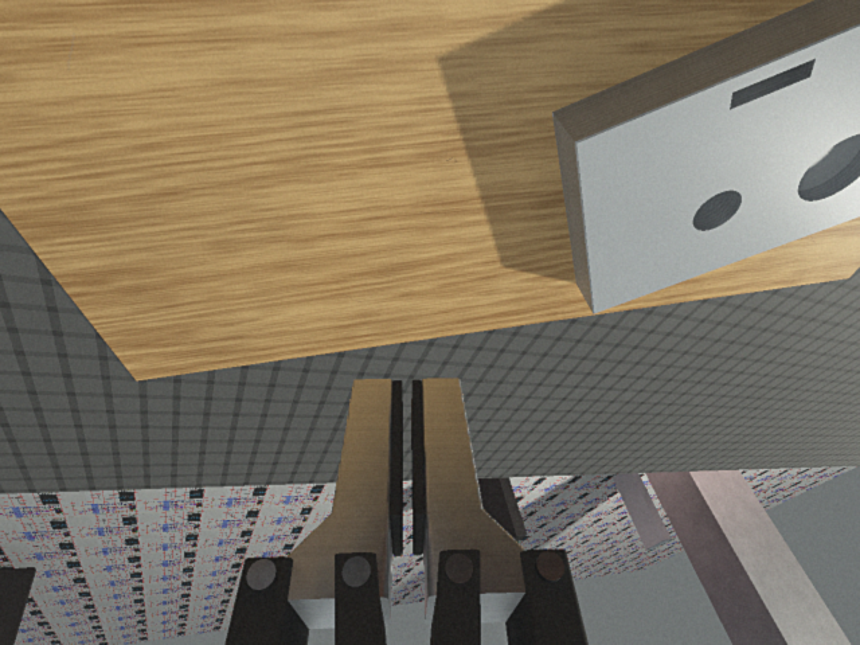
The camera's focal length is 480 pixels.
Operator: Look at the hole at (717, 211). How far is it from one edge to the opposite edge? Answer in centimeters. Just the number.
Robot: 1.9
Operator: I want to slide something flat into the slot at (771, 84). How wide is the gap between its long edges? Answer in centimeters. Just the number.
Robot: 0.6
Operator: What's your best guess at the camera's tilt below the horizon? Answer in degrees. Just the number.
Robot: 39
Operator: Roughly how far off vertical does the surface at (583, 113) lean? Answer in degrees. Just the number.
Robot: 0
